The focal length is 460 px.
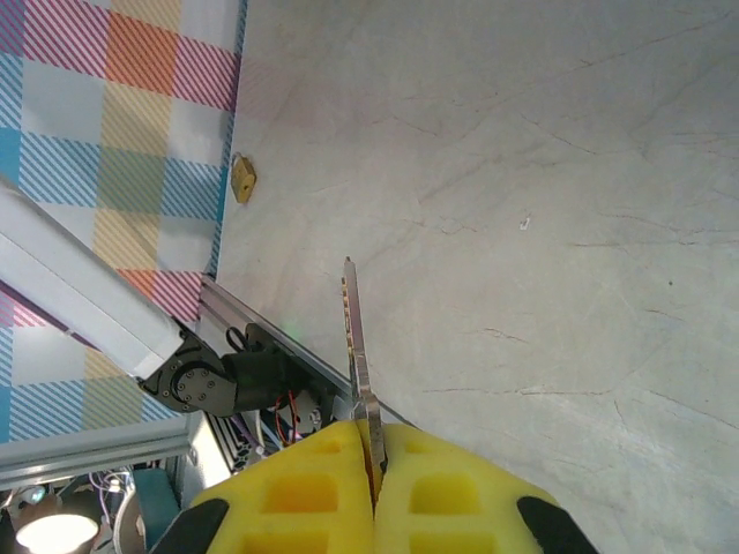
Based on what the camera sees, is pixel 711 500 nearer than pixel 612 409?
Yes

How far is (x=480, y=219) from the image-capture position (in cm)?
30.2

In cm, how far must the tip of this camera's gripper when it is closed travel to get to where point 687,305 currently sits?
18.8

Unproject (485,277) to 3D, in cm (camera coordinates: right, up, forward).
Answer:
(8.0, 0.1, 29.8)

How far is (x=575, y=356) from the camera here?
0.248m

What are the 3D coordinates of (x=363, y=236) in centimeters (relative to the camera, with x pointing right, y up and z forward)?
(-0.1, 3.8, 40.4)

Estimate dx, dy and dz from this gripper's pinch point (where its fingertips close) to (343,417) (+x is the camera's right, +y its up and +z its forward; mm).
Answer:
(-21, -95, 334)

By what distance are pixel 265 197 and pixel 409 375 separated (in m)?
0.322

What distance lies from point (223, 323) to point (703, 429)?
59.1 cm

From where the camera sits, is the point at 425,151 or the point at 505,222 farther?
the point at 425,151

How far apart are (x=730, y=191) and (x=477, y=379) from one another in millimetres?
171

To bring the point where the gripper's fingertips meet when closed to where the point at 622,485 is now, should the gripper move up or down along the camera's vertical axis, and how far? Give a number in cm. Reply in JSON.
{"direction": "down", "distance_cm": 6.9}

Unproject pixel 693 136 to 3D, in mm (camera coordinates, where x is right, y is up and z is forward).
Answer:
(152, 65, 207)

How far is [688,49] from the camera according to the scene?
0.687 ft

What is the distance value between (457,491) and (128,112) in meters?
0.714

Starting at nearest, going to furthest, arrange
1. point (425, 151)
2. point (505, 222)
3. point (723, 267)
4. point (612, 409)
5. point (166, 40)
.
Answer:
point (723, 267)
point (612, 409)
point (505, 222)
point (425, 151)
point (166, 40)

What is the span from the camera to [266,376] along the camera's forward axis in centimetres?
47.0

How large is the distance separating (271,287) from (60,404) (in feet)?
1.302

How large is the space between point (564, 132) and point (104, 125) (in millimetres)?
610

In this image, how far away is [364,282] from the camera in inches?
15.78

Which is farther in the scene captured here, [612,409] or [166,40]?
[166,40]

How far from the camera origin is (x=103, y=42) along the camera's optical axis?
59.9cm

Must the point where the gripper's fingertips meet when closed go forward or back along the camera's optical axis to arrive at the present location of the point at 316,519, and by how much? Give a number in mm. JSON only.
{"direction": "back", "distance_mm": 33}

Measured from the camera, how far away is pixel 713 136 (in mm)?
201

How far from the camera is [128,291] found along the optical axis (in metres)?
0.379

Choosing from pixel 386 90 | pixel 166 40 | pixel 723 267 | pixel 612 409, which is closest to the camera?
pixel 723 267

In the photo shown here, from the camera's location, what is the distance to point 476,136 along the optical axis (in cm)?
30.7
